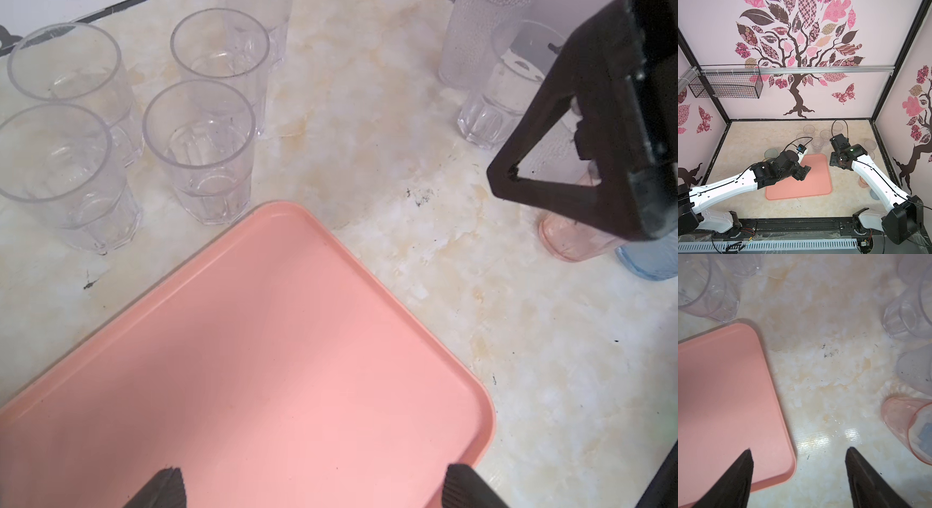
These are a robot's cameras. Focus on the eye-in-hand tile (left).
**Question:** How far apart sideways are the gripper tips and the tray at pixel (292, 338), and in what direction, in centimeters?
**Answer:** left by 1.2 cm

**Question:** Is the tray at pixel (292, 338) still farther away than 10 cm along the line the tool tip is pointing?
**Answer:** yes

